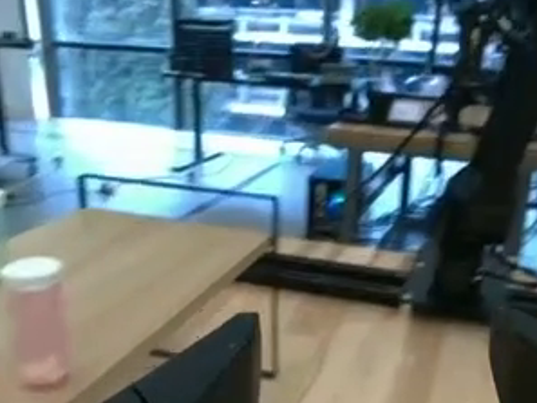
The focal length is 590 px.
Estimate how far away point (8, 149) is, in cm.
412.4
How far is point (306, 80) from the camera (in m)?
3.785
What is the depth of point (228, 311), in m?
0.698
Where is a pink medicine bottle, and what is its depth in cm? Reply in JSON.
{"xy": [31, 275], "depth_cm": 26.9}
